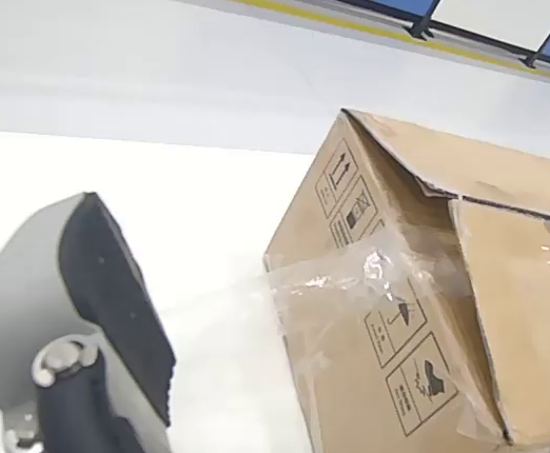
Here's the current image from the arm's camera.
Is the camera closer to the surface at 79,97 than to the surface at 411,92?
=> yes
Given the surface at 308,431 and the surface at 440,258, return the one closer to the camera.
=> surface at 440,258
How far is the surface at 58,150 from me, looking through this camera in centimeters? Leave out the unit.
=> 44.8
please estimate depth for the surface at 338,87
Answer in centimeters. Leave out the unit.
=> 215.0
Between the surface at 308,431 and the surface at 479,448, how far is it in centimeters? Leave out the unit.
=> 16.5
Depth of the surface at 479,448 from the viewer in centimeters? Leave out the unit.
=> 20.8
Distance from the surface at 440,258 to the surface at 79,97 in centimeters? Leave out the unit.
=> 141.9
